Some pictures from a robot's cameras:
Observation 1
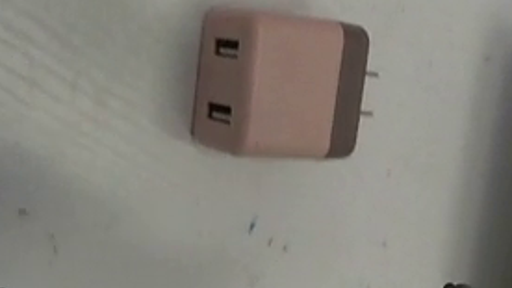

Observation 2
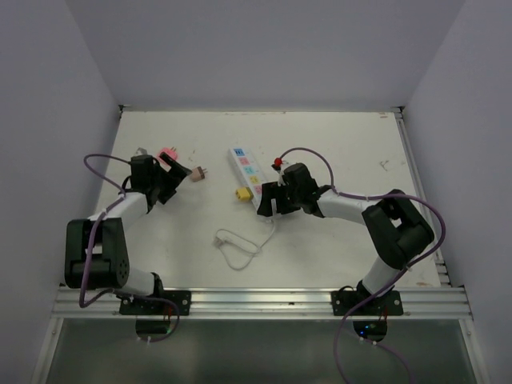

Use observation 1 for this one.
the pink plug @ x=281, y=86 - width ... 5.0cm
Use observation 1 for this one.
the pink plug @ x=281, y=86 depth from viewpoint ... 19.8cm
